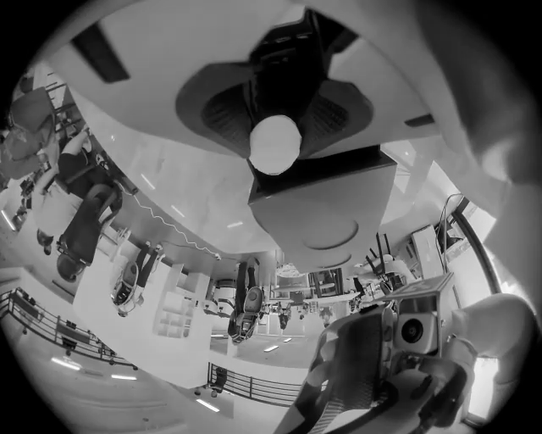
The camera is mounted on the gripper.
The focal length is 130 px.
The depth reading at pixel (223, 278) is 3.46 metres.
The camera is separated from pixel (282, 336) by 4.87 metres.
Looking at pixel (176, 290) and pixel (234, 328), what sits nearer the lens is pixel (234, 328).
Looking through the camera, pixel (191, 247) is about 2.06 metres away.
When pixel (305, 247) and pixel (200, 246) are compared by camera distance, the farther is pixel (200, 246).
